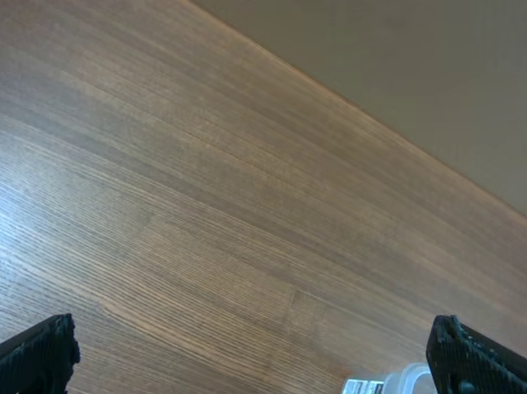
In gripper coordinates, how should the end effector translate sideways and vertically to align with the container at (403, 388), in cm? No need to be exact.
Shift 11 cm right and 18 cm down.
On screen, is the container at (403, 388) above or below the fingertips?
In the picture, the container at (403, 388) is below the fingertips.
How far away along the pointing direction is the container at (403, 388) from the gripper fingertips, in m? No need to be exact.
About 0.12 m along the axis.
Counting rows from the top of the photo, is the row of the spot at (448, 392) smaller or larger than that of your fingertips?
The row number is larger for the spot at (448, 392).
